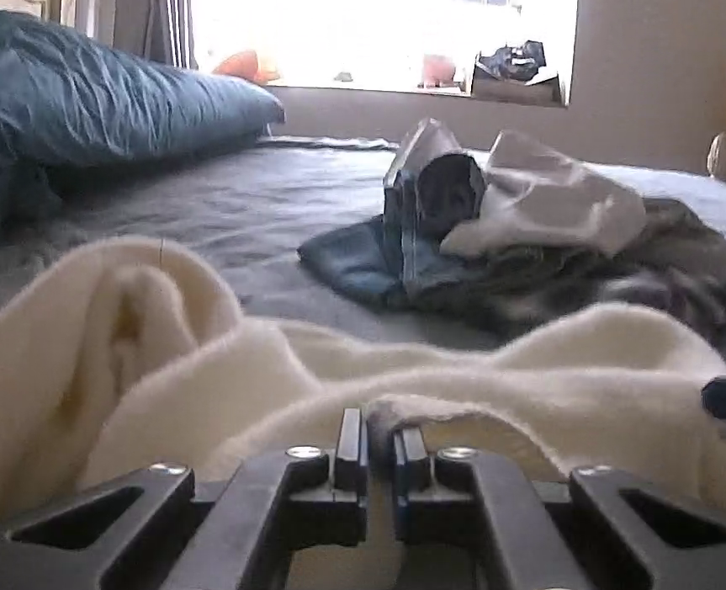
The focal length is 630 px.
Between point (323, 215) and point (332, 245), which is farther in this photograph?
point (323, 215)

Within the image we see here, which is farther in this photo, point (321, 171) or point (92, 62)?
point (321, 171)

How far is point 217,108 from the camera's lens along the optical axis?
1.216 m

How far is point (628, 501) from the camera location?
0.087 meters

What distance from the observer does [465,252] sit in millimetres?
576

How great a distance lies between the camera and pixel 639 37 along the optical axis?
80.63 inches

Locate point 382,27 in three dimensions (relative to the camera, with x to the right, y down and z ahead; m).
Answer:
(0.084, -1.202, 2.657)

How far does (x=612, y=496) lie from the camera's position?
85 mm

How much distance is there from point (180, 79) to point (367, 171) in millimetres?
426

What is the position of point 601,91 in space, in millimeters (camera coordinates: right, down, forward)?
(887, -753, 2134)

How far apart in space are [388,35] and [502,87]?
0.700 meters

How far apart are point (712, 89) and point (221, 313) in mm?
2413

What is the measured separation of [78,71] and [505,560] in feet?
3.082

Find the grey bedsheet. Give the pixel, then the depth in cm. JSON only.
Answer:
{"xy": [202, 205], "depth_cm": 89.2}

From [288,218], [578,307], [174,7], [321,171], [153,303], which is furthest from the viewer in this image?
[174,7]

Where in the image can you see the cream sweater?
(219,374)

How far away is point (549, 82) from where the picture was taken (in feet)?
7.394

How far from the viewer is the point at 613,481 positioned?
91 mm

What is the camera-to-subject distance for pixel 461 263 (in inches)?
22.43
